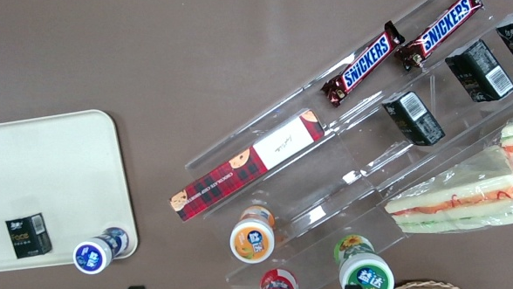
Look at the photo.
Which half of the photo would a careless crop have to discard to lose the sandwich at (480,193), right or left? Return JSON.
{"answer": "right"}
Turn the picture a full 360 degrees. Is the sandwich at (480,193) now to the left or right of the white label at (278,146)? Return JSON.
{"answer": "right"}
